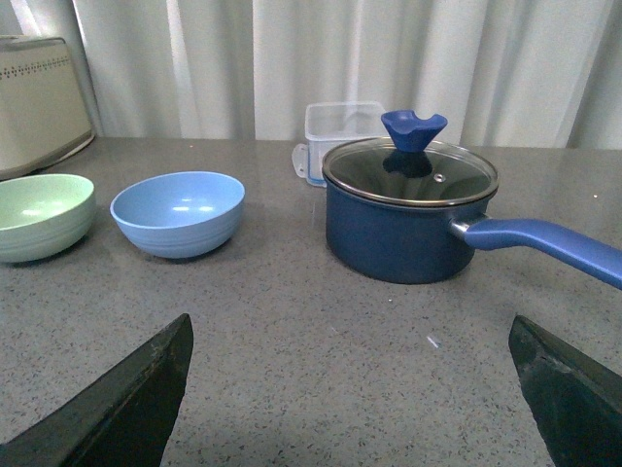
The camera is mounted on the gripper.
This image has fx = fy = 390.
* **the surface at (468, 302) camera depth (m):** 0.34
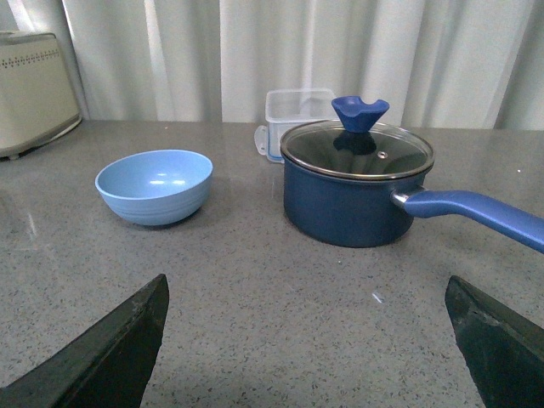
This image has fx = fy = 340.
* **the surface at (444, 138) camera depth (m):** 0.67
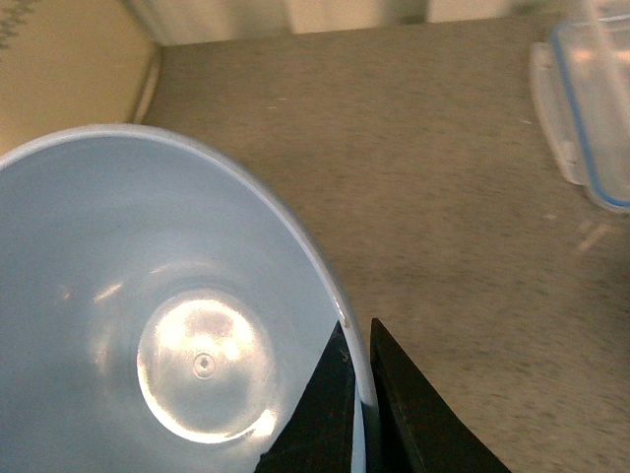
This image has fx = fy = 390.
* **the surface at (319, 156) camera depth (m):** 0.36
